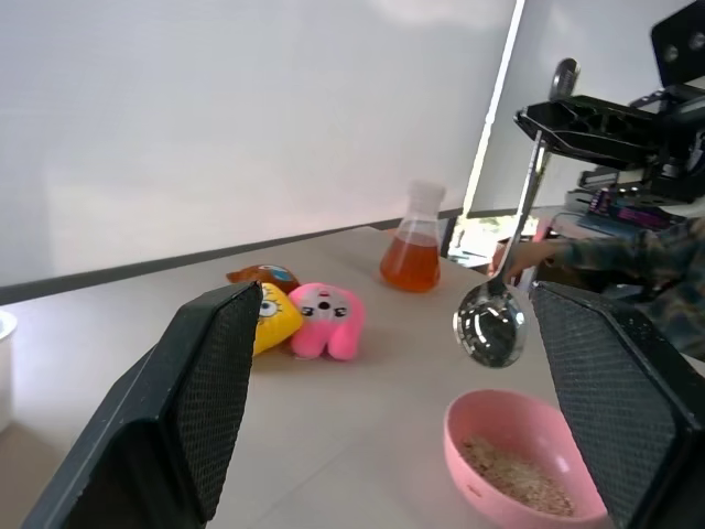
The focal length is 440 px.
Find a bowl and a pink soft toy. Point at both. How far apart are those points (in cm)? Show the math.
Bowl: pixel (518, 423), depth ≈ 38.8 cm
Pink soft toy: pixel (334, 313), depth ≈ 49.0 cm
Difference across the image ≈ 18.9 cm
Depth difference = 49.0 - 38.8 = 10.2 cm
Straight-line distance = √(difference across the image² + depth difference²) = √(18.9² + 10.2²) = 21.5 cm
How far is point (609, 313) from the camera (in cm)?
7.7
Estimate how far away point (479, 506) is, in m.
0.308
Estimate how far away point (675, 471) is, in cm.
6.0
